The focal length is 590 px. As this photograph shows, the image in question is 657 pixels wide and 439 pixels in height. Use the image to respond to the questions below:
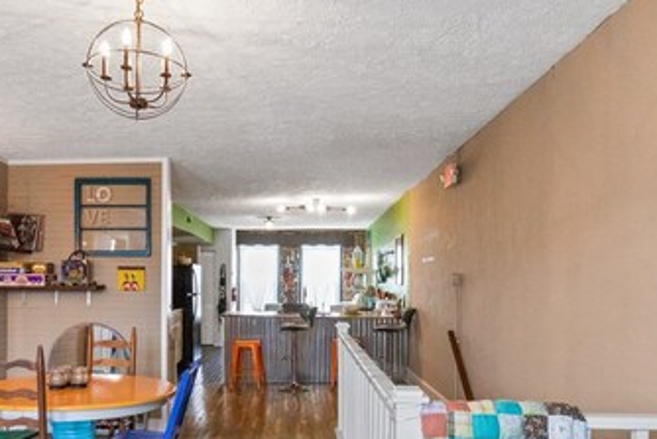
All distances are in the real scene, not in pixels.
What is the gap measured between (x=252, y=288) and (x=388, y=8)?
411 inches

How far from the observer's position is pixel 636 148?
2.52 meters

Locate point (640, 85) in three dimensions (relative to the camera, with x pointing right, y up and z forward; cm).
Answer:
(121, 51, 252)

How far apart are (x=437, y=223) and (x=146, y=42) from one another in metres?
3.78

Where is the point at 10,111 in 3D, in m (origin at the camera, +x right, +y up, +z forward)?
(-2.13, 0.72, 3.86)

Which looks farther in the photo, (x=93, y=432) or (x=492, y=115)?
(x=492, y=115)

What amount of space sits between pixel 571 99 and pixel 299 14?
4.71 feet

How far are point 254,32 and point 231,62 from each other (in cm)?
39

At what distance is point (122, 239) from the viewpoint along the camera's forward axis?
527 centimetres

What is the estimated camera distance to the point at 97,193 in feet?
17.4

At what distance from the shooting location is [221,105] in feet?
12.7

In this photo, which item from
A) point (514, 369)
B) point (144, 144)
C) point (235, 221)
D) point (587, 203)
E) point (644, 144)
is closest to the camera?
point (644, 144)

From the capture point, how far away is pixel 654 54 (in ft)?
8.02

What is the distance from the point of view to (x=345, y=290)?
12.6 meters

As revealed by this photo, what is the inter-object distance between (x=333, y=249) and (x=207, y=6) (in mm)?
10260

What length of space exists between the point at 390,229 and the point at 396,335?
6.60 feet

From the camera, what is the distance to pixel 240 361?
7.54 m

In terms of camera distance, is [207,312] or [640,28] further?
[207,312]

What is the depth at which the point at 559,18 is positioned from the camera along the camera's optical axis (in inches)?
110

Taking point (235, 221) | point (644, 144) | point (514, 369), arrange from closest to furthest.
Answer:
point (644, 144), point (514, 369), point (235, 221)

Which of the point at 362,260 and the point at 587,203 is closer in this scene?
the point at 587,203

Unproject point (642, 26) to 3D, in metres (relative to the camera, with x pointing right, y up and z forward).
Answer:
(1.21, 0.74, 2.54)

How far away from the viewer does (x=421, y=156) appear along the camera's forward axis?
18.3 ft
